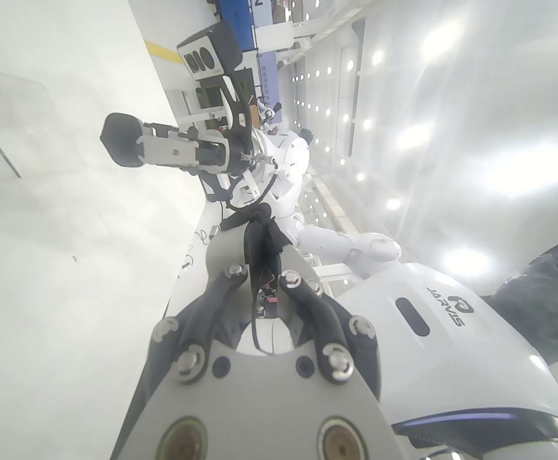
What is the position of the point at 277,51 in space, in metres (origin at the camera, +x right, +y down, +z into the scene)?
(0.280, -5.222, 5.731)

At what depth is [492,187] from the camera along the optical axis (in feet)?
10.005

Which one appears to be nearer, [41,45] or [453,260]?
[41,45]

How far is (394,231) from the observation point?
4.897 metres

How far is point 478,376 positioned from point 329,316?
0.377 meters

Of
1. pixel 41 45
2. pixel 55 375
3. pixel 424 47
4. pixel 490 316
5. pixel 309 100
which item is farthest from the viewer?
pixel 309 100

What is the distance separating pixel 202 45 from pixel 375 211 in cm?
591.6

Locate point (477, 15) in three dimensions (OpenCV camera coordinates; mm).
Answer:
(3035, -3091, 2817)

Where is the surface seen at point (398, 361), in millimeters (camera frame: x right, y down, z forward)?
(213, 219, 320)

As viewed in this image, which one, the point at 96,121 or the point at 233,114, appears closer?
the point at 233,114

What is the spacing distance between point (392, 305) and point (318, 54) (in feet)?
25.979

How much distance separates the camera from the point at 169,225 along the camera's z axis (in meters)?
0.485

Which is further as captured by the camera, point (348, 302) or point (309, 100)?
point (309, 100)

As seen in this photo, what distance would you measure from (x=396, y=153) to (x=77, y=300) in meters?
5.522

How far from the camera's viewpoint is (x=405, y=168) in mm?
4297

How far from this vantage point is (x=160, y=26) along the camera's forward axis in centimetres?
205.2

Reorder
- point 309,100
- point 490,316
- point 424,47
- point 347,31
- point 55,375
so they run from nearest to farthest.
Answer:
point 55,375 < point 490,316 < point 424,47 < point 347,31 < point 309,100

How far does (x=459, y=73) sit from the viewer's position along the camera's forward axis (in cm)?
313.9

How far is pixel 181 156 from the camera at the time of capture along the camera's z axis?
0.199 meters

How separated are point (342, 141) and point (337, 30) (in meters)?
2.841

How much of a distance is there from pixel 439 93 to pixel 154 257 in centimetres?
509.3

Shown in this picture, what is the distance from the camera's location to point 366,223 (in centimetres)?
549.7

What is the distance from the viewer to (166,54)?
2.081m
